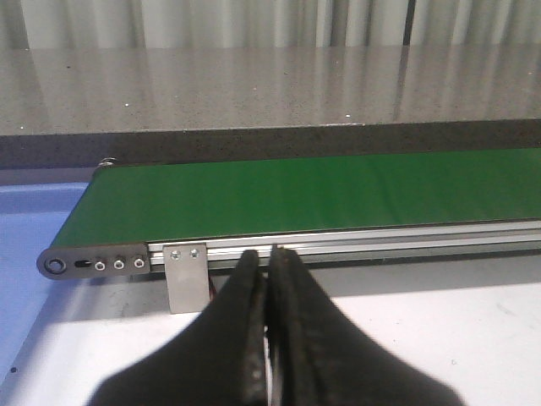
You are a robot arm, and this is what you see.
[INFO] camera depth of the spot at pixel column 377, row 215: 36.0 cm
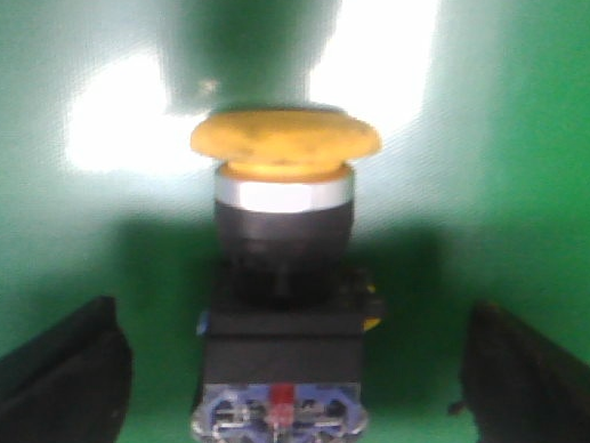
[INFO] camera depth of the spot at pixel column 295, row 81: 12.2 cm
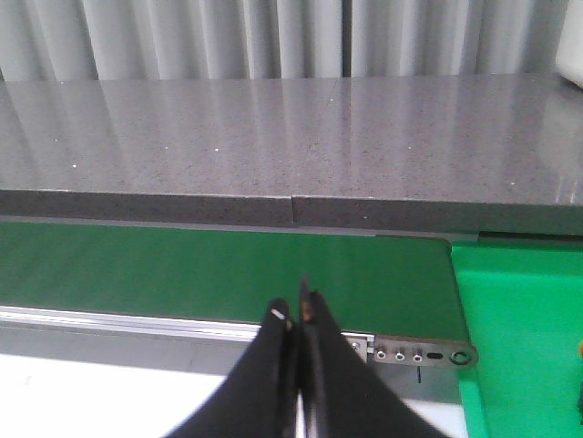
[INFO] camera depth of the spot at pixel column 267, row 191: 56.5 cm
